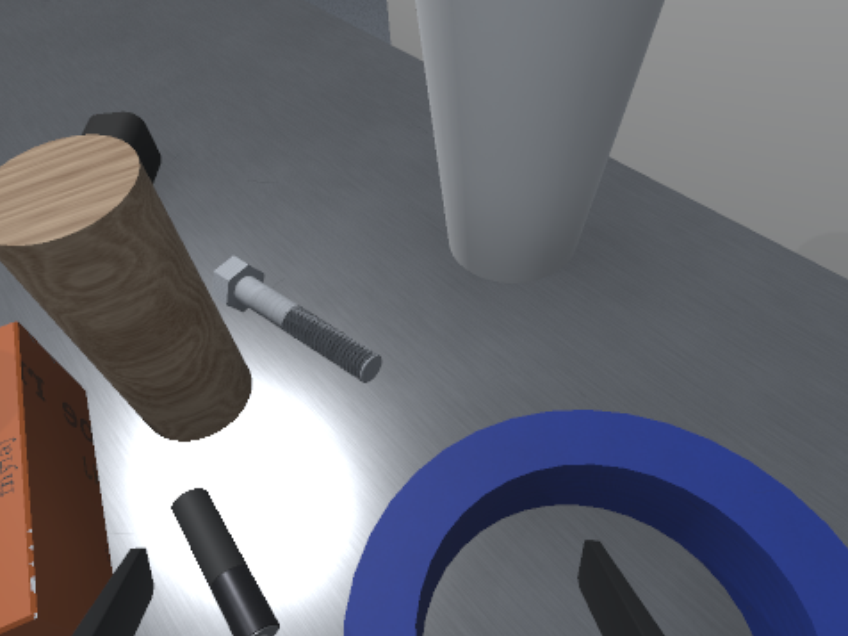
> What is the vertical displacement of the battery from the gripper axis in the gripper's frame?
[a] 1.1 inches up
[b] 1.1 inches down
b
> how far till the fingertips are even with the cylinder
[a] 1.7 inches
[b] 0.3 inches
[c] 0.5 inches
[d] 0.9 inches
a
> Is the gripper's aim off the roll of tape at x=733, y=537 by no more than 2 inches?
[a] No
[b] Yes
a
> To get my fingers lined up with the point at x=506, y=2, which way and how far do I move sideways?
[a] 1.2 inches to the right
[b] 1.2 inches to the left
a
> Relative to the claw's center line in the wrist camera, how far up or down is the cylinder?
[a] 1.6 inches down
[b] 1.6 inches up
b
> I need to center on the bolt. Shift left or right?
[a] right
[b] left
b
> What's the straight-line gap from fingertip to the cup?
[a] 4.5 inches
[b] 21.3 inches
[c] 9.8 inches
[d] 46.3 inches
a
